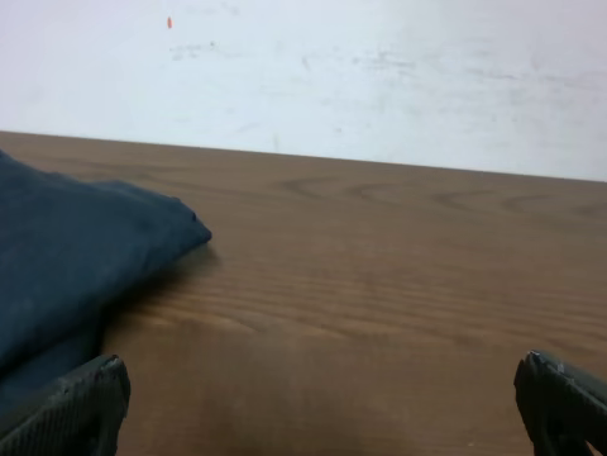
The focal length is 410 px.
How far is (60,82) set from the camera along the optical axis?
582mm

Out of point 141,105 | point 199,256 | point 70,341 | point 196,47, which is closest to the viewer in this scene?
point 70,341

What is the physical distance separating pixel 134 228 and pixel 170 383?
10.7cm

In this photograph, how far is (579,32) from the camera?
1.630 ft

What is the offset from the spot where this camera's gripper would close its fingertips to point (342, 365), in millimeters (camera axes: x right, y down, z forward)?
(24, 66, 203)

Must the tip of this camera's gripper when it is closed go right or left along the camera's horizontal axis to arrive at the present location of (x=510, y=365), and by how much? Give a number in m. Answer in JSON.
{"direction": "right", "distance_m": 0.154}

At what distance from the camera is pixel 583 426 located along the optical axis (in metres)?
0.069

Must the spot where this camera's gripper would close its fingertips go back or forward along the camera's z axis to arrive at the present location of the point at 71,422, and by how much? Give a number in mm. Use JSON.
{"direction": "back", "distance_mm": 17}

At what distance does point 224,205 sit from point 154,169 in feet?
0.441

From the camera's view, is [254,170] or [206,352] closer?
[206,352]

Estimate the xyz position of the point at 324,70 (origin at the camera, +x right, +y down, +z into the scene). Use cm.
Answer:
(2.8, -20.9, 54.4)

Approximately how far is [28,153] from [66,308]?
1.394ft

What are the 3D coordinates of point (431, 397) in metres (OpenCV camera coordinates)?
(0.089, 0.117, 0.279)

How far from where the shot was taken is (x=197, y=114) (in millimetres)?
589

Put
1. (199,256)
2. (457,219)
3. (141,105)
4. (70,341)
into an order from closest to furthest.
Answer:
1. (70,341)
2. (199,256)
3. (457,219)
4. (141,105)

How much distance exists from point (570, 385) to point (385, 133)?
541 mm

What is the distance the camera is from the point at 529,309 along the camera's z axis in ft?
1.170

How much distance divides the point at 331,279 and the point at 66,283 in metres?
0.213

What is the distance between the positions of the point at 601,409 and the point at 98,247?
0.892ft

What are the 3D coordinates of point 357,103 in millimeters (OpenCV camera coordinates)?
(75, -172, 564)

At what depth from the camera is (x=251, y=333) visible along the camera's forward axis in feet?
1.047

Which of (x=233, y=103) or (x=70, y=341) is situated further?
(x=233, y=103)

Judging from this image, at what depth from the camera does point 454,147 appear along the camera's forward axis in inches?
23.20

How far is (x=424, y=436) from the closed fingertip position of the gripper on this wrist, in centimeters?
20.0

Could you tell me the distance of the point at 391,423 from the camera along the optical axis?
260mm

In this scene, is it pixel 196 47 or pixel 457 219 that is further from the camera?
pixel 196 47

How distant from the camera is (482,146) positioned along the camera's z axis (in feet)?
1.920
